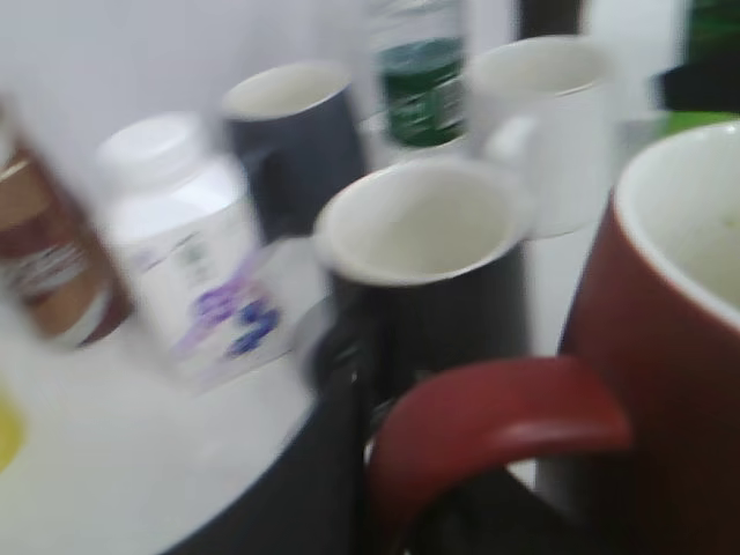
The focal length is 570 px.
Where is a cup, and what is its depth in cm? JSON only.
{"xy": [289, 116], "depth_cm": 32.5}
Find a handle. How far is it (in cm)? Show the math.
Position in the image: (476, 419)
Opposite edges: (368, 486), (599, 381)
Apparent span = sqrt((599 - 368)^2 + (486 - 381)^2) = 254 px
True span ≈ 3.4 cm
Distance = focal length * true span / apparent span = 570 * 3.4 / 254 = 7.6 cm
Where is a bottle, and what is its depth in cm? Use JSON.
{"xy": [180, 228], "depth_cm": 23.6}
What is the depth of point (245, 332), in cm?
27.3
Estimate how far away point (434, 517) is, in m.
0.07
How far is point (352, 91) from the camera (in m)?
0.36
